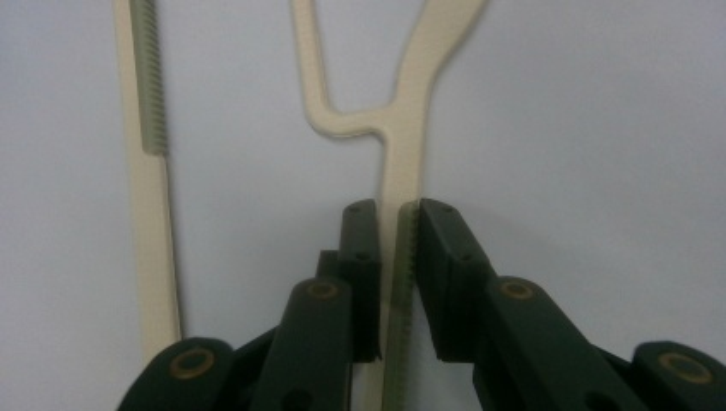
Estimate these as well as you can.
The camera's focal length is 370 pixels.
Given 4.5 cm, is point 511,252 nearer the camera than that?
No
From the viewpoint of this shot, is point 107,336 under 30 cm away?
Yes
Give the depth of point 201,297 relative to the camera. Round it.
11 cm
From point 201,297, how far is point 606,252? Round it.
12 cm
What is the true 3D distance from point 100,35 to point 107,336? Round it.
10 cm
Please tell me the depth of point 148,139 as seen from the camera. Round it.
12 cm
